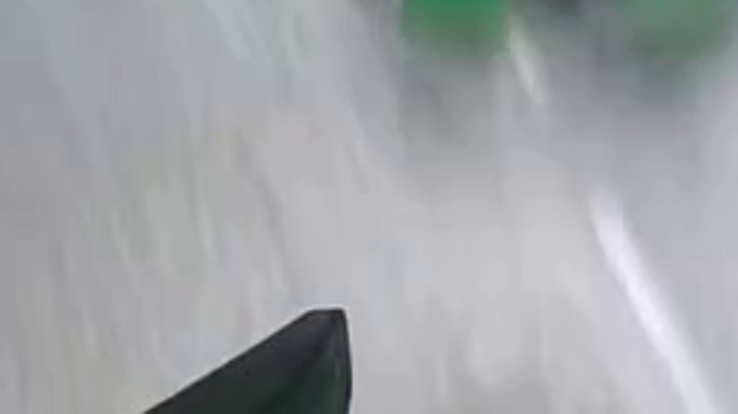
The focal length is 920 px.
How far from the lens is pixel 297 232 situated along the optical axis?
11.48 inches

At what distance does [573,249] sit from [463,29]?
0.075 meters

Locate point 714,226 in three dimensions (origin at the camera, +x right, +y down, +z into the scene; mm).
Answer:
(107, 6, 273)

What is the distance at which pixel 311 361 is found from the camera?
0.300 feet

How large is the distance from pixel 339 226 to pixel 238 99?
0.055 m

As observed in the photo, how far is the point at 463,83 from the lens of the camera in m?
0.297

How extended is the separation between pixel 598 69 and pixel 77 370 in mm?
187

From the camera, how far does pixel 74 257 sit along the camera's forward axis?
0.982ft

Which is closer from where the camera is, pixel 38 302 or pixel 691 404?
pixel 691 404

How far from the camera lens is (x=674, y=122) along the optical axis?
283 mm

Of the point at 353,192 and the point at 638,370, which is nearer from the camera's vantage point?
the point at 638,370

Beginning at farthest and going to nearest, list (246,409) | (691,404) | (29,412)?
1. (29,412)
2. (691,404)
3. (246,409)

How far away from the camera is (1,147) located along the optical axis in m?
0.313

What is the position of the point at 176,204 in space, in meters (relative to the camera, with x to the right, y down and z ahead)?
(-0.060, -0.001, 0.299)

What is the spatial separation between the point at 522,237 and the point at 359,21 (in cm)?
9.1

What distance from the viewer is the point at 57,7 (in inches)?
12.74

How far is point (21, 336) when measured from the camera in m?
0.295

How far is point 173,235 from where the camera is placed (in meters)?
0.297

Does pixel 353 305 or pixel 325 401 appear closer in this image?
pixel 325 401

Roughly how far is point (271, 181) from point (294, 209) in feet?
0.039

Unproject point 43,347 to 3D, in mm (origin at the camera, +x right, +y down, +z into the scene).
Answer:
(-98, 43, 293)

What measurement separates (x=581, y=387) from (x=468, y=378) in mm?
34

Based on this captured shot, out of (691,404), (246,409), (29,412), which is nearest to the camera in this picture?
(246,409)
